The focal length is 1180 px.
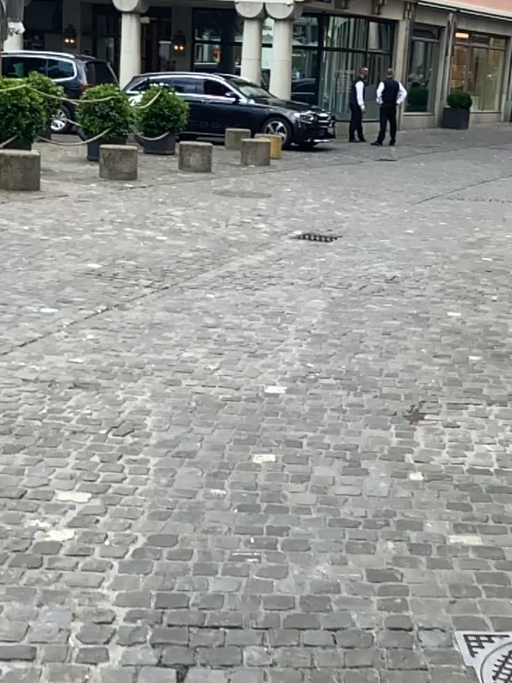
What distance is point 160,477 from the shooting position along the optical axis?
4.10m

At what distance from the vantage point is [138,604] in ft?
10.3

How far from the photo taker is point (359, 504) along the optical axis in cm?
390

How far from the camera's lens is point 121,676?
277 centimetres
